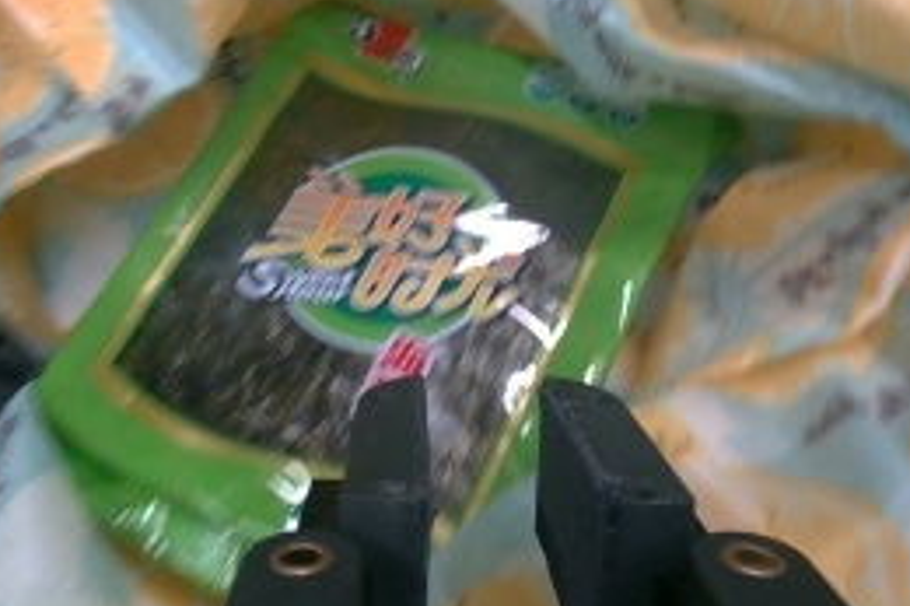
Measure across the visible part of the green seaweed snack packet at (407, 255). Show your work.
Actual size ~ 13.5 cm
Edges: (186, 572), (542, 64)
Size in pixels = sqrt((542 - 186)**2 + (572 - 64)**2) = 620 px
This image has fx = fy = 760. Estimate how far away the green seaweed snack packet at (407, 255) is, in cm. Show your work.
Distance from the camera = focal length * actual size / size in pixels = 760 * 13.5 / 620 = 16.5 cm
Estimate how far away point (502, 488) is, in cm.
13.9
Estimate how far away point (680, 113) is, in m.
0.17
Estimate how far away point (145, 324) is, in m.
0.16
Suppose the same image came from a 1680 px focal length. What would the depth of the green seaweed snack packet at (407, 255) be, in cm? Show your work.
Distance from the camera = focal length * actual size / size in pixels = 1680 * 13.5 / 620 = 36.6 cm
